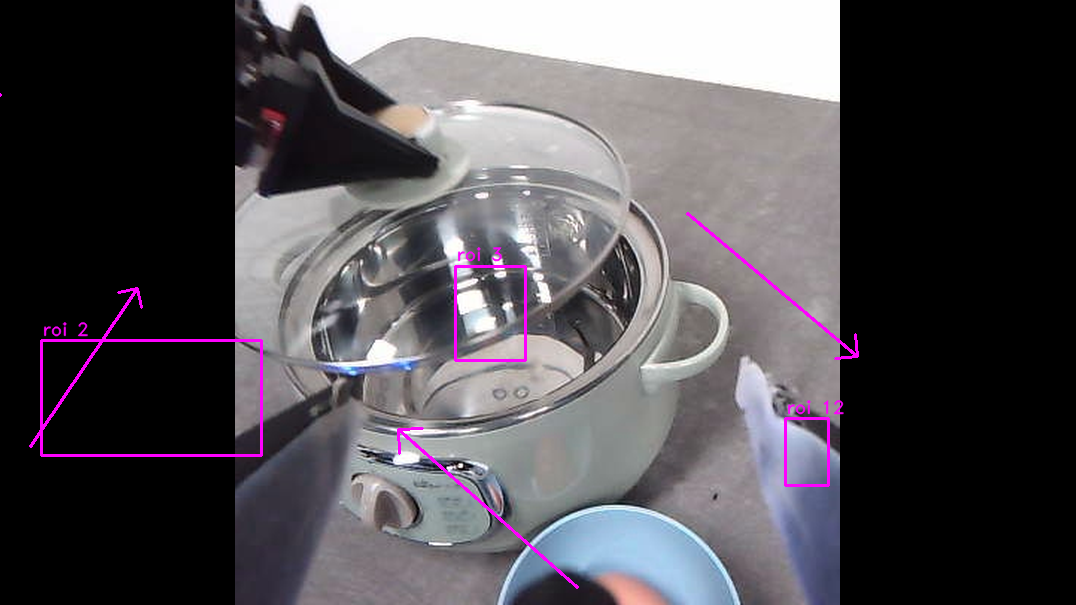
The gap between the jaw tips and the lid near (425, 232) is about 14 in.
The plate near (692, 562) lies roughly 11 in from the fingertips.
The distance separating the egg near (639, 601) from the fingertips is 11 in.
